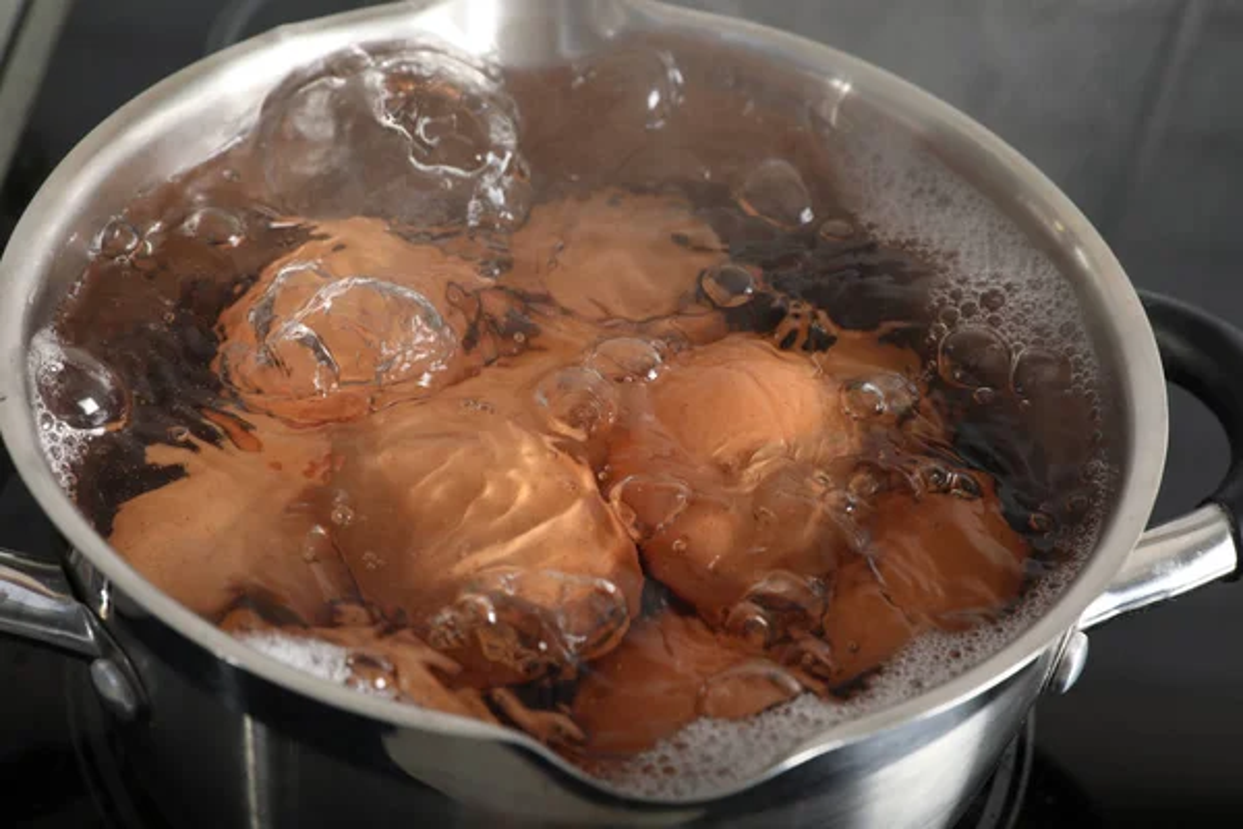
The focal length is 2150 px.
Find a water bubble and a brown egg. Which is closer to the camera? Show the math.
Water bubble: at (398, 144), depth ≈ 44.8 cm
Brown egg: at (746, 473), depth ≈ 37.8 cm
Compare the depths: 37.8 < 44.8
Closer: brown egg
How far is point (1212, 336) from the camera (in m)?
0.39
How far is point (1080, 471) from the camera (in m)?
0.39
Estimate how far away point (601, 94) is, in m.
0.46
